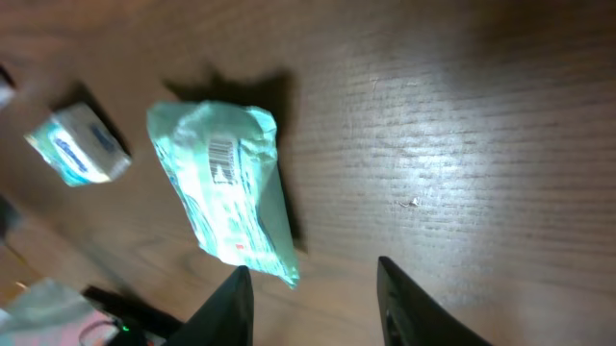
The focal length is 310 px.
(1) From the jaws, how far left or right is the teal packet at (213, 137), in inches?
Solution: 1.6 left
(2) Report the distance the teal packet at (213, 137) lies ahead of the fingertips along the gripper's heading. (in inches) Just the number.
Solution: 2.2
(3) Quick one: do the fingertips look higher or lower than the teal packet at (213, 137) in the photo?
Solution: lower
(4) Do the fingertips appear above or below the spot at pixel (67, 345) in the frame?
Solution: above
